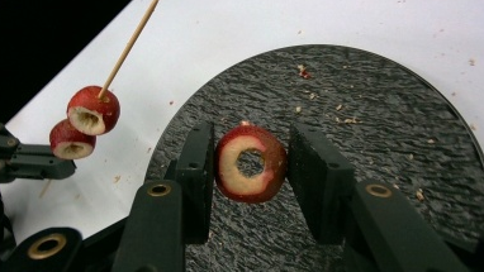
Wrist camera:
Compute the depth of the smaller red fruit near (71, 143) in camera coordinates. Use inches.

7.4in or so.

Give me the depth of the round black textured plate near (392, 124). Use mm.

It's 166mm away.

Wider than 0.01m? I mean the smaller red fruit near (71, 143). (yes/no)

Yes.

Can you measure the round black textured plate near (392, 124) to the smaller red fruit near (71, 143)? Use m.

About 0.208m apart.

